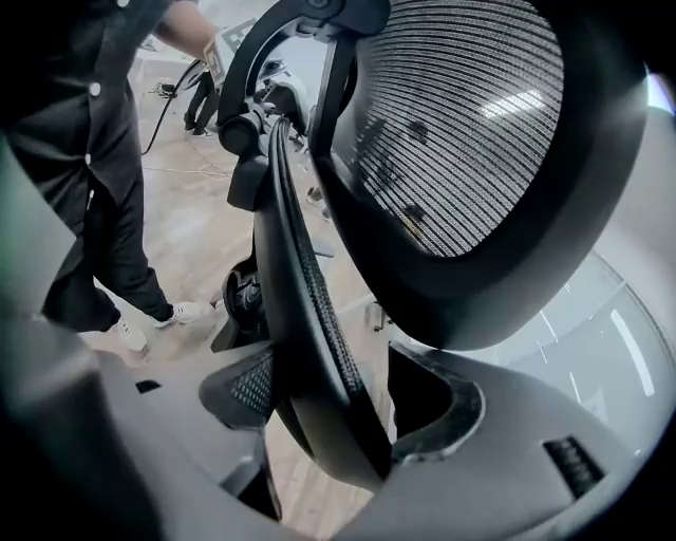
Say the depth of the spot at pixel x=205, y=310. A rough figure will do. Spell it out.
Seventy-two centimetres.
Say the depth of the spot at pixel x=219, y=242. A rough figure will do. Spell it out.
Ninety-seven centimetres.
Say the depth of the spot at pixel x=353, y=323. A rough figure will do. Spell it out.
One hundred fifty-seven centimetres.
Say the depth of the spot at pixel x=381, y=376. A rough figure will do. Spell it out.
One hundred forty-two centimetres.
